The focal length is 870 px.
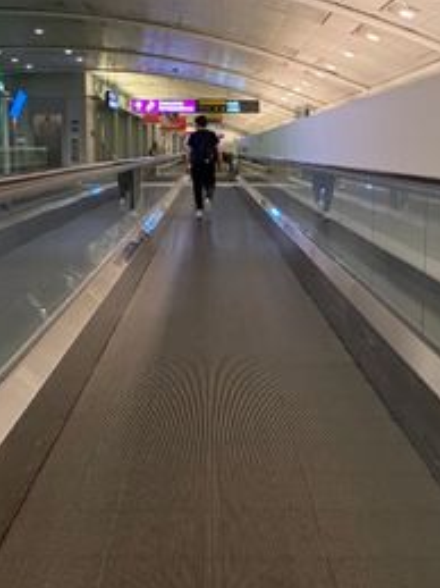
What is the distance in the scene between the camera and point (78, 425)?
394 centimetres

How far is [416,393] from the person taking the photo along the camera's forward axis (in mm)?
3840

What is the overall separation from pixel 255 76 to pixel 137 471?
4064cm

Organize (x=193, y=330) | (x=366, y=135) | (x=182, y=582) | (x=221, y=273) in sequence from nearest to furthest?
1. (x=182, y=582)
2. (x=193, y=330)
3. (x=221, y=273)
4. (x=366, y=135)

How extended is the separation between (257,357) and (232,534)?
2.32 m

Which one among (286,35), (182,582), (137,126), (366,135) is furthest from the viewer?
(137,126)

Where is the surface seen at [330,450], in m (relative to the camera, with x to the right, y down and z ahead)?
(0.46, 0.65, 3.64)

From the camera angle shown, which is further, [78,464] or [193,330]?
[193,330]

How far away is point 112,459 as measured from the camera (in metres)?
3.51

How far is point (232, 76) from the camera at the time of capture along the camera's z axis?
4442 centimetres

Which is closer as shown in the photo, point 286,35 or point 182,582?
point 182,582

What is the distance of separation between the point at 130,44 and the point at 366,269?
29315mm

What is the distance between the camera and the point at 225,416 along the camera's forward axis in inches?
159

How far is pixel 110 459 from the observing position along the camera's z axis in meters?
3.51

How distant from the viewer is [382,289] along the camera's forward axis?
5.73m

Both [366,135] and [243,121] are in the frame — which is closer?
[366,135]

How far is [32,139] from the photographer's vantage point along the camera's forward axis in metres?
39.1

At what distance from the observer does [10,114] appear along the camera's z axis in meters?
40.8

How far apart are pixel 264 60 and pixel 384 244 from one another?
1216 inches

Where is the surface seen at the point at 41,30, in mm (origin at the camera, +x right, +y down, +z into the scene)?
(-6145, -9100, 29886)

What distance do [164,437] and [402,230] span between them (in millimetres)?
2843

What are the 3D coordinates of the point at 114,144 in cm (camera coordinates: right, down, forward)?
(-670, -954, 5512)

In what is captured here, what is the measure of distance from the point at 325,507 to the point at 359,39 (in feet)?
83.5
